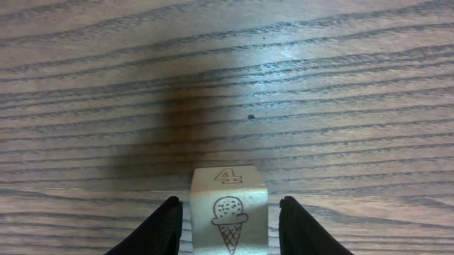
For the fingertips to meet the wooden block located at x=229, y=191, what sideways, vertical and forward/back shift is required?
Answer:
Right 0.2 cm, up 1.2 cm and back 0.3 cm.
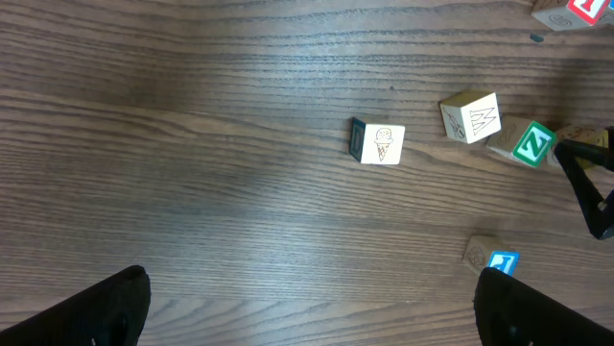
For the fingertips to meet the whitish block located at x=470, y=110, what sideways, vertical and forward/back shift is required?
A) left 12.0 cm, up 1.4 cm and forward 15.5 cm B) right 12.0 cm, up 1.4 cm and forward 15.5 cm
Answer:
B
